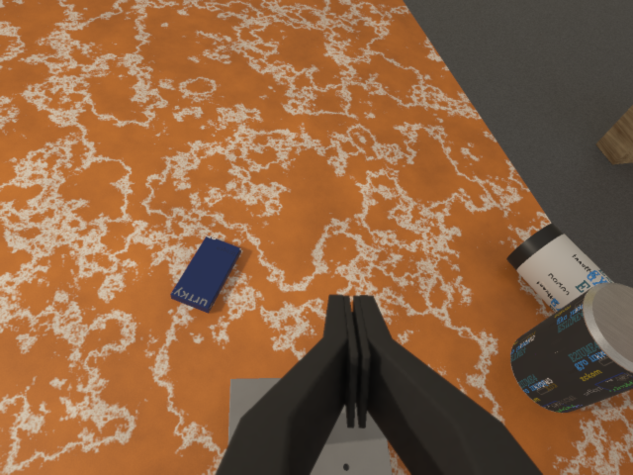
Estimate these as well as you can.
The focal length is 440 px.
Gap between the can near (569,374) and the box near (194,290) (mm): 269
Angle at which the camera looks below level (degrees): 54
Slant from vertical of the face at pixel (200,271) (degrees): 90
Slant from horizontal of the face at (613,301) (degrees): 0
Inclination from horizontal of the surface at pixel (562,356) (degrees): 90
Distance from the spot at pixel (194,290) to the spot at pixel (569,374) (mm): 310
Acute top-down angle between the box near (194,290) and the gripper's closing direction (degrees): 72
